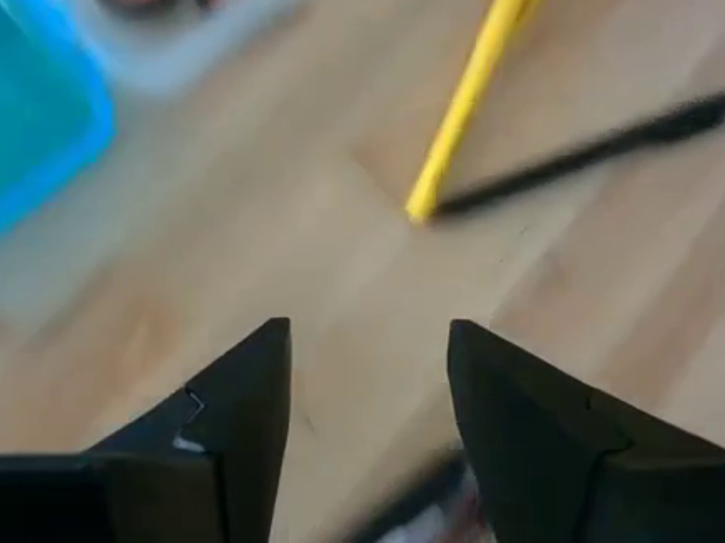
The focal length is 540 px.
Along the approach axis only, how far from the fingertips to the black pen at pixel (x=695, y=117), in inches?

That'd be 5.2 in.

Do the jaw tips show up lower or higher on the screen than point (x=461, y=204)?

In the picture, the jaw tips appear lower than point (x=461, y=204).

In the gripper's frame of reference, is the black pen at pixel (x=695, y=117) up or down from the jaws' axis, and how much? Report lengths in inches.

In the tool frame, the vertical correction needed to align with the black pen at pixel (x=695, y=117) is 1.2 in up.

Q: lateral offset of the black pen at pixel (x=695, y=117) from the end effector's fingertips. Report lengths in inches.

For the black pen at pixel (x=695, y=117): 5.7 in to the right.

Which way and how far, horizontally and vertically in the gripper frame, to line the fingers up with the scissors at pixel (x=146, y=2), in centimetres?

The in-plane displacement from the gripper axis to the scissors at pixel (x=146, y=2) amounts to 8.0 cm to the left and 7.4 cm up.

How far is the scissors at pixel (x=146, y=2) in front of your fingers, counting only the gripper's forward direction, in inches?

5.4 in in the pointing direction.

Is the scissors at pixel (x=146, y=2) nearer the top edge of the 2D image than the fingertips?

Yes.

